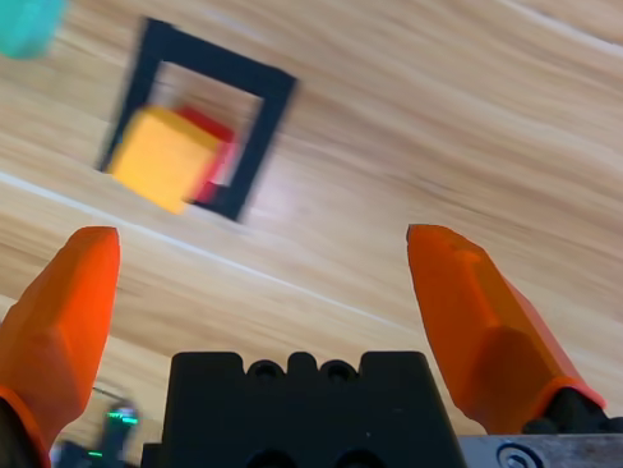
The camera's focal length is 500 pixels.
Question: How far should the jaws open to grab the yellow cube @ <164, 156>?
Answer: Just about 0.044 meters.

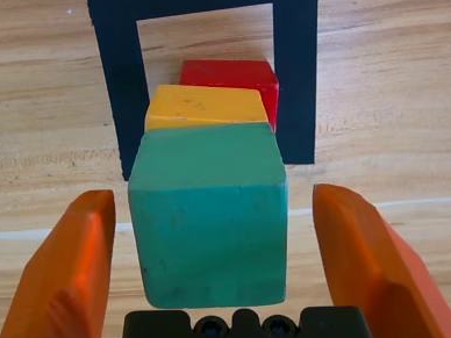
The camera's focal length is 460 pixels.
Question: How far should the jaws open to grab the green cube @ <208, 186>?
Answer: Just about 0.038 meters.

